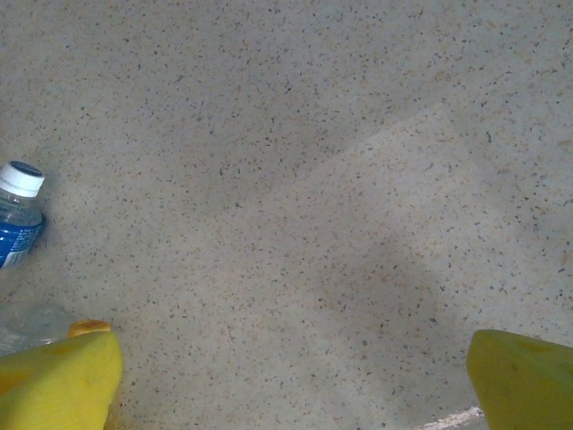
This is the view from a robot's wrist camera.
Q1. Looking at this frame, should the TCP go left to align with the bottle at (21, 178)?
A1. yes

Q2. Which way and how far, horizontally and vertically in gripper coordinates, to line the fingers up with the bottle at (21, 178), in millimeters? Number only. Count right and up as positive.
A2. -232, -29

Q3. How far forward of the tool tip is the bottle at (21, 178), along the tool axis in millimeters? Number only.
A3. 214

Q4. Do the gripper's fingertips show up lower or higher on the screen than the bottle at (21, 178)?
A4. lower

